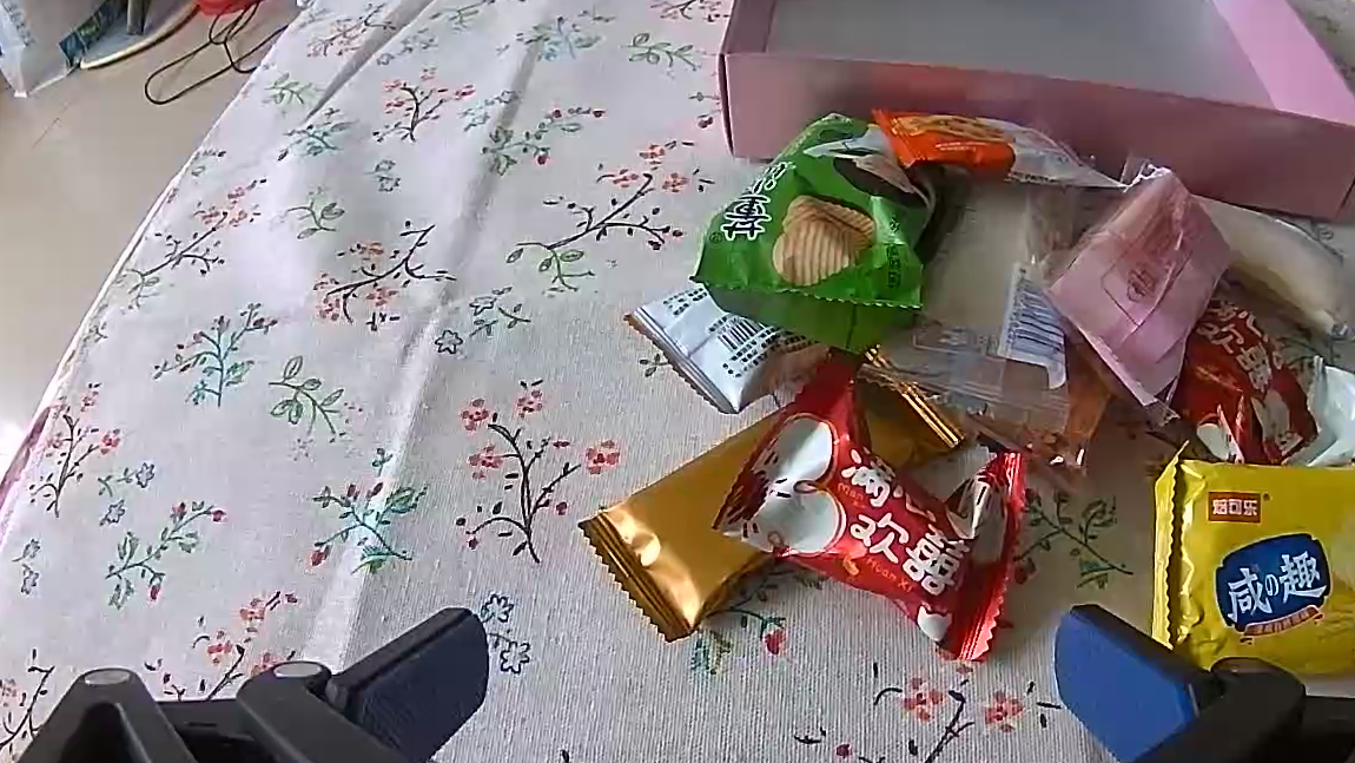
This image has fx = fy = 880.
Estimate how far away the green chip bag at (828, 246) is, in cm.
23.4
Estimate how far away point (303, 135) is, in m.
0.355
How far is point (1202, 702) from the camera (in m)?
0.090
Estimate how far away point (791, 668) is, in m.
0.209
